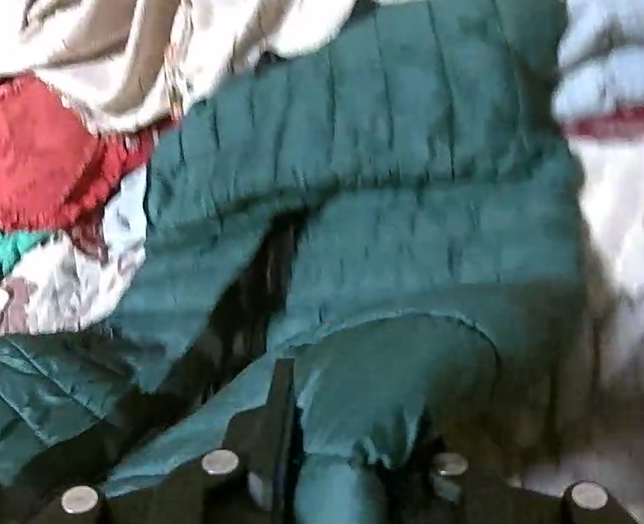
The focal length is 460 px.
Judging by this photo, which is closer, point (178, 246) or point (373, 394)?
point (373, 394)

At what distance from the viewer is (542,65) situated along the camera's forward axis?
29.3 cm

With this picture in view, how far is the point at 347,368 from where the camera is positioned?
4.25 inches

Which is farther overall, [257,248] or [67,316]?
[67,316]

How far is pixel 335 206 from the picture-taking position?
358 mm

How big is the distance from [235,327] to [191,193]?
0.578ft

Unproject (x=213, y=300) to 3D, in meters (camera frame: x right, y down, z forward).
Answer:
(-0.087, 0.031, 0.359)

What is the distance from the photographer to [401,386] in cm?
9.9

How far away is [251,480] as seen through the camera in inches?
3.02

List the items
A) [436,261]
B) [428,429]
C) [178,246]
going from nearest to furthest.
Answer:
[428,429], [436,261], [178,246]

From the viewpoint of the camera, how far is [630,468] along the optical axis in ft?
0.518

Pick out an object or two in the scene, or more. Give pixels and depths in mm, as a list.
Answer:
- jacket [383,164]: 313 mm

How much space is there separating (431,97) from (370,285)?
14.3 centimetres

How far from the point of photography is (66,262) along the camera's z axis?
70.5 cm

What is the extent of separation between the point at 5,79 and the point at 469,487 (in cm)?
104.8

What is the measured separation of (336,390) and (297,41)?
0.500 meters

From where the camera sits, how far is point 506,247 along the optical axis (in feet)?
0.792

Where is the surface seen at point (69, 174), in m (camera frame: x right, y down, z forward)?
(-0.452, -0.155, 0.719)
